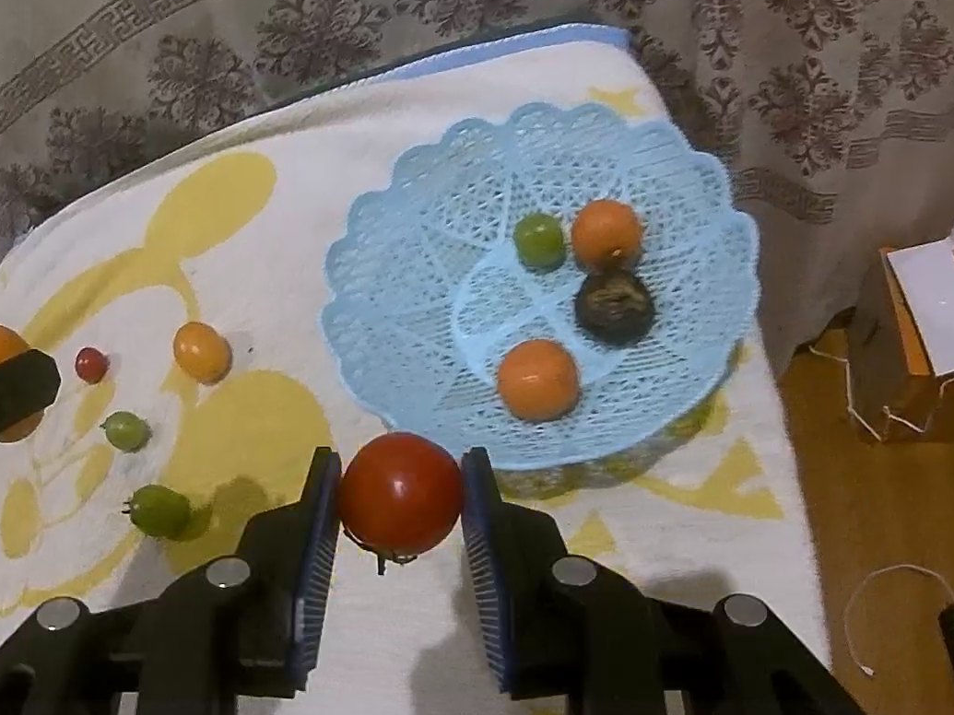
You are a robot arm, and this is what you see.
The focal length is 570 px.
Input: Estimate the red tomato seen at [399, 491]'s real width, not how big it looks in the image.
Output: Roughly 2.8 cm
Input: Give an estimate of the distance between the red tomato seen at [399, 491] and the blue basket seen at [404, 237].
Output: Roughly 23.2 cm
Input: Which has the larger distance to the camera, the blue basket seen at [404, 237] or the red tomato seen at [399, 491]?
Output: The blue basket
